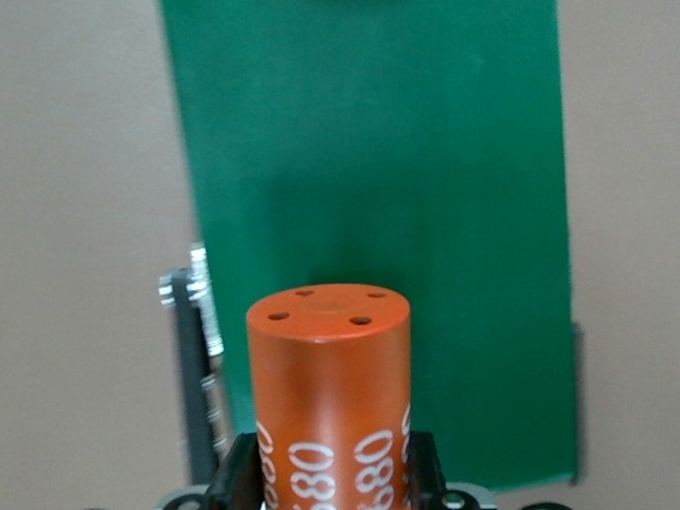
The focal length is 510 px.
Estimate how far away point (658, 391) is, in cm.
30.0
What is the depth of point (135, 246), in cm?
26.4
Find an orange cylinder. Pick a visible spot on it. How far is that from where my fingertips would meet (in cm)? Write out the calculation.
Where the fingertips would meet: at (335, 460), depth ≈ 16.4 cm
Orange cylinder: at (330, 344), depth ≈ 12.8 cm
Ahead = object depth − fingertip depth = 12.8 − 16.4 = -3.6 cm
Right of the fingertips ≈ 0.1 cm
Down from the fingertips ≈ -4.3 cm
Straight-line distance = √(ahead² + right² + down²) = √((-3.6)² + 0.1² + (-4.3)²) = 5.6 cm
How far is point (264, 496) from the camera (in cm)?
15.4
